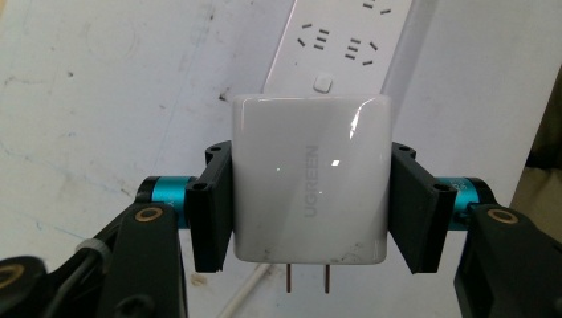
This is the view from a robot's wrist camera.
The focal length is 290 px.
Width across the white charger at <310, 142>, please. About 5.0 cm.
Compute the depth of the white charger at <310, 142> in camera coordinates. Estimated at 9.2 cm.
